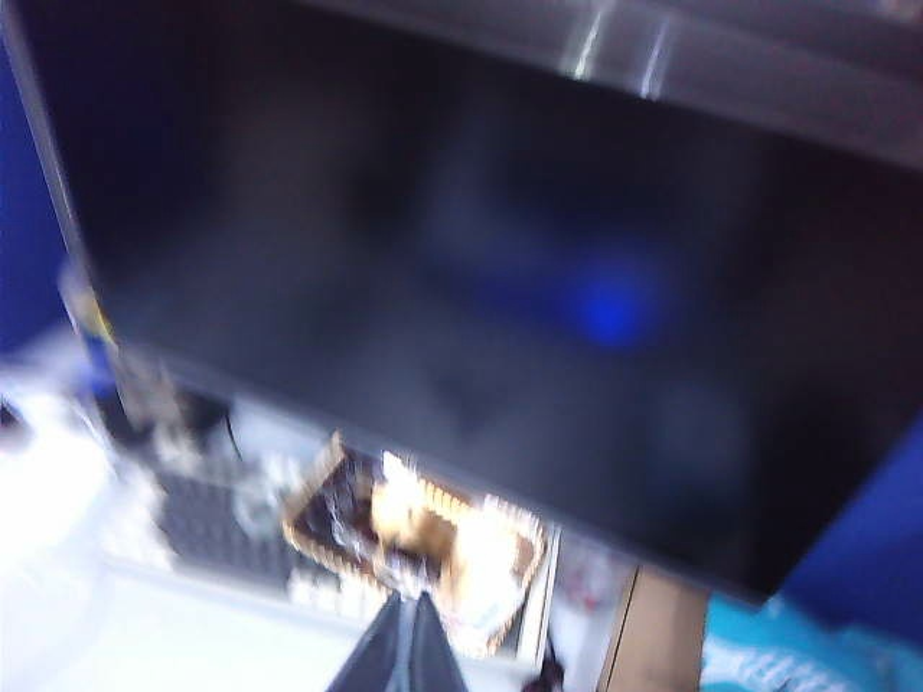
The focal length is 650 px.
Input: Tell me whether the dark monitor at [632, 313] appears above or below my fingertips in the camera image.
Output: Above
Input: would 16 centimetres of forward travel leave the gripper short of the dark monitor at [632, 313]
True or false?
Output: True
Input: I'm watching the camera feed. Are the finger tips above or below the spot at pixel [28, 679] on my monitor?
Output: Above
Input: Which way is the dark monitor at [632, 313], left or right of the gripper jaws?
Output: Right
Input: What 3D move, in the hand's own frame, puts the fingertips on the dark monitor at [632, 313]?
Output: 9.9 centimetres to the right, 10.5 centimetres down, 27.8 centimetres forward
